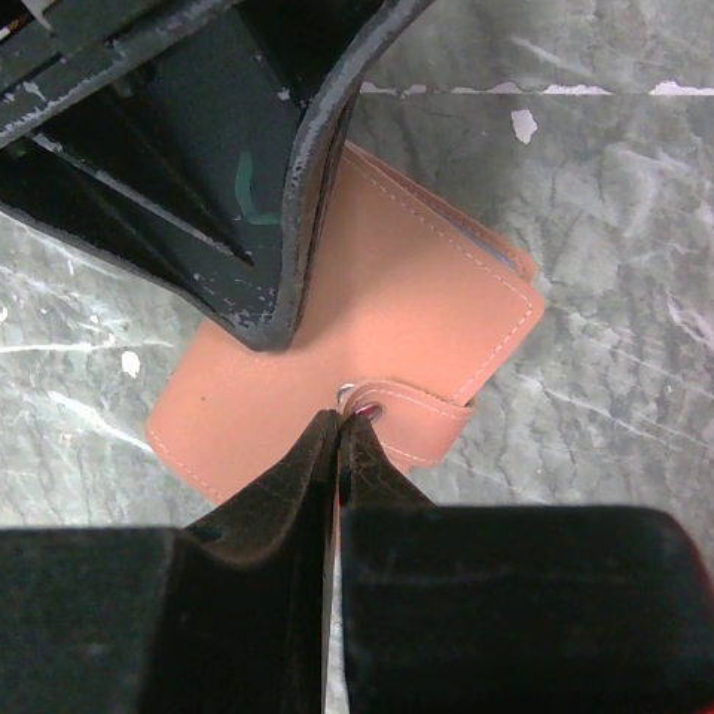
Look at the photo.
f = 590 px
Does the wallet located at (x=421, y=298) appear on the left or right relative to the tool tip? Right
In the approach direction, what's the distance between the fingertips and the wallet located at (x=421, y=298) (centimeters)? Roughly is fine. Around 2 cm
